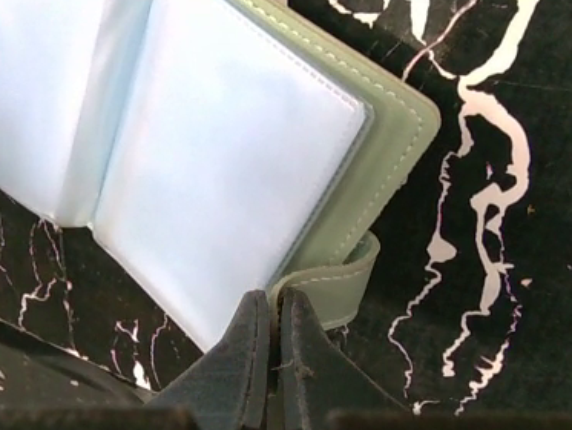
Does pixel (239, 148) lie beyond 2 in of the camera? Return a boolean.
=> True
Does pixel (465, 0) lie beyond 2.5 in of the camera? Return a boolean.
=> True
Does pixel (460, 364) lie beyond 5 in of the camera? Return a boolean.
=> True
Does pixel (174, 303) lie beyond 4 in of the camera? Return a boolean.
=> True
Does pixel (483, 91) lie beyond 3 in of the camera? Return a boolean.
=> True
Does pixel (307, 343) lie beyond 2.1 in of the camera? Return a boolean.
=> True
